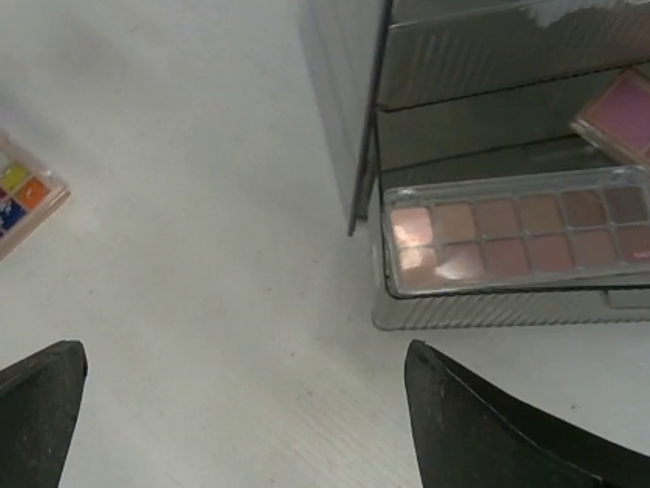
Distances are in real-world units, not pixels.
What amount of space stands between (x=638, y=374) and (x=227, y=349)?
223 millimetres

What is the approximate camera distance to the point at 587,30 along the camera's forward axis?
253 millimetres

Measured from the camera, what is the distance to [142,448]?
0.306m

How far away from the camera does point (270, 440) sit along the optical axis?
31.1 centimetres

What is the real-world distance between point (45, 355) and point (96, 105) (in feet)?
1.022

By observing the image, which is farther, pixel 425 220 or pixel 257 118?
pixel 257 118

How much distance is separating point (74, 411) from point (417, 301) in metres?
0.145

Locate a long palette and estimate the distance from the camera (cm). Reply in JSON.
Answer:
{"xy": [524, 229], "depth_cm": 29.6}

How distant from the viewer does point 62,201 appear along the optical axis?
36.5cm

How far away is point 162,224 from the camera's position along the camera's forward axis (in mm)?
363

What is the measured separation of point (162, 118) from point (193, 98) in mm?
25

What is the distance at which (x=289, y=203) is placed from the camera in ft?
1.222

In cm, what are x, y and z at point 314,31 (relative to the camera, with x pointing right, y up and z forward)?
(-0.8, 14.4, 42.5)

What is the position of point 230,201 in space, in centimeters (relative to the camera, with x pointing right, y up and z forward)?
(-5.8, 2.6, 37.1)

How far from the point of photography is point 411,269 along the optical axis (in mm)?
286

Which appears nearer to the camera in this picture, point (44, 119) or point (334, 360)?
point (334, 360)

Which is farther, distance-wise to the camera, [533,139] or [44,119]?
[44,119]

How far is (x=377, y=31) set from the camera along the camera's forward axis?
0.721 feet
